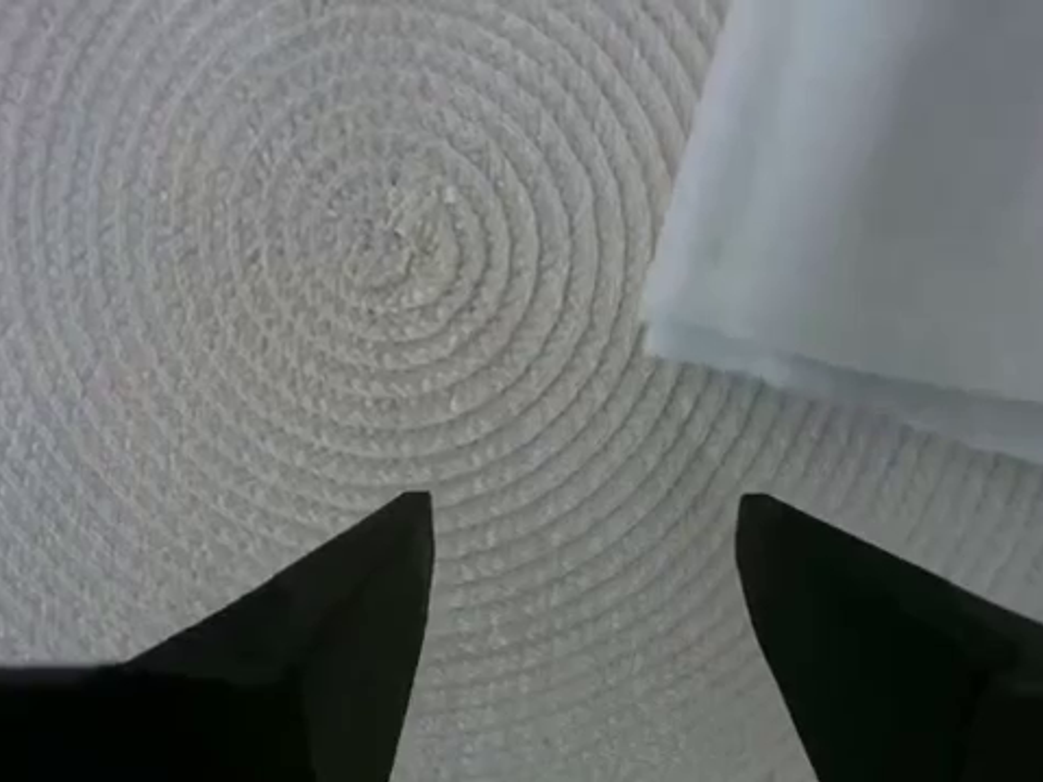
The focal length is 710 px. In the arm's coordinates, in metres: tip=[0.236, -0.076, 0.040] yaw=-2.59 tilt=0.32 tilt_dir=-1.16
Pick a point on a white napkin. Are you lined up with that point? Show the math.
White napkin: at (935, 251)
Where the gripper would land: (561, 480)
Offset right in the image ~ 0.080 m
Offset up in the image ~ 0.048 m
Image right, in the arm's axes = (cos(yaw), sin(yaw)) = (cos(-2.59), sin(-2.59)) = (-0.852, -0.524)
Image up, in the arm's axes = (-sin(yaw), cos(yaw)) = (0.524, -0.852)
Move = offset right * image right + offset up * image up = 0.080 * (-0.852, -0.524) + 0.048 * (0.524, -0.852) = (-0.043, -0.083) m
Target = tip + move = (0.236, -0.076) + (-0.043, -0.083) = (0.193, -0.159) m
Distance to move = sqrt((-0.043)**2 + (-0.083)**2) = 0.093 m
Lined up (within 0.02 m)? 0.093 >= 0.02, so no
